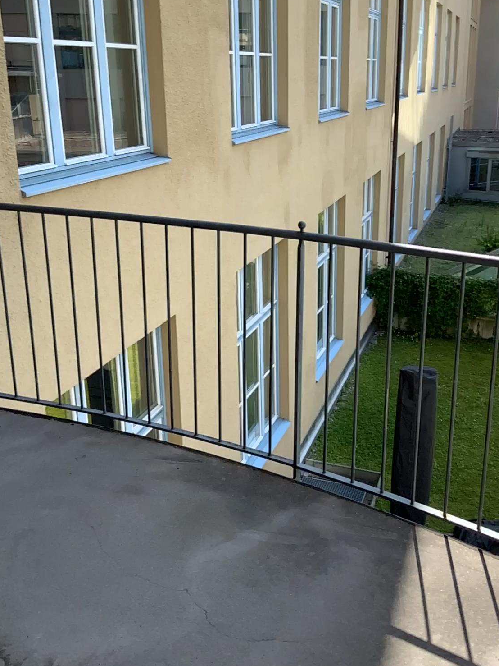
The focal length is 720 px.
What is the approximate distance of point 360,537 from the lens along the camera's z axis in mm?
2576

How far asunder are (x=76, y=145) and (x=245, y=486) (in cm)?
269

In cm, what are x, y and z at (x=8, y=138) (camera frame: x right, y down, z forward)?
(-128, -103, 381)

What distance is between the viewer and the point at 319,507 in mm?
2753

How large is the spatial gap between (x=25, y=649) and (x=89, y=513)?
0.65 metres

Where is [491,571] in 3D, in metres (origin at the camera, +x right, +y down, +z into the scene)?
(0.79, 0.78, 2.38)

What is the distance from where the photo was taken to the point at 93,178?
15.3ft

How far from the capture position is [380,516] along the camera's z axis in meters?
2.68

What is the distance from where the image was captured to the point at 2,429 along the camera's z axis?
3399 millimetres

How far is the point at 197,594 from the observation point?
2322mm

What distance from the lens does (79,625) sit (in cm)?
222

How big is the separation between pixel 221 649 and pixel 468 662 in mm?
690

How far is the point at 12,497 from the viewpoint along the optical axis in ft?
9.36

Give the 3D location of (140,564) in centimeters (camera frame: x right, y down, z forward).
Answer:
(-36, 77, 246)

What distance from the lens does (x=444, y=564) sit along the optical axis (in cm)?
242
